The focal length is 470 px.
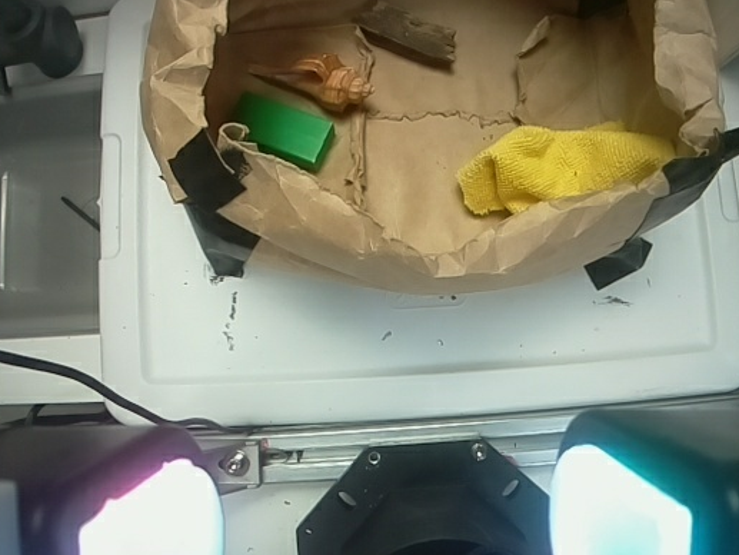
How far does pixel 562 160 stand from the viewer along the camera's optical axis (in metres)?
0.260

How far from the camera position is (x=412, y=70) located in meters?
0.307

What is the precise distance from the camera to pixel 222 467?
0.269m

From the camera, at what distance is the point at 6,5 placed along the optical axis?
27.4cm

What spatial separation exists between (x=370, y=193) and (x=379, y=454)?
156 mm

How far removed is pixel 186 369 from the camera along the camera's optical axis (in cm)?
28.9

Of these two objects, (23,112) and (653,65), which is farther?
(23,112)

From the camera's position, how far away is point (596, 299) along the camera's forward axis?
287mm

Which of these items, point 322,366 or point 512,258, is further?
point 322,366

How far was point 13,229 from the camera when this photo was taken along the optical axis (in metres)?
0.378

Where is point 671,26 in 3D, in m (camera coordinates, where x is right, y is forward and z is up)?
(0.129, 0.192, 0.108)

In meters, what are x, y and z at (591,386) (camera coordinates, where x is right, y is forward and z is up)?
(0.134, 0.281, -0.066)

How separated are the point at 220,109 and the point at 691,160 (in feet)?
0.861

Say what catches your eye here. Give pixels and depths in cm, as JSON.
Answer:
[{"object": "yellow cloth", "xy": [558, 163], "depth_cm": 26.1}, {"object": "brown paper bag", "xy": [405, 259], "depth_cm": 15.9}, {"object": "green block", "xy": [282, 129], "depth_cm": 28.7}, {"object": "grey sink basin", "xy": [17, 225], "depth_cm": 37.9}, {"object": "orange-brown shell", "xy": [323, 79], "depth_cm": 27.8}]

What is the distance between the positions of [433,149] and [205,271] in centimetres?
16.4

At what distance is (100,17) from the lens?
0.330 m

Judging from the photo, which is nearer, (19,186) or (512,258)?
(512,258)

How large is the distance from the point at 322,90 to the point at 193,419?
21.4 cm
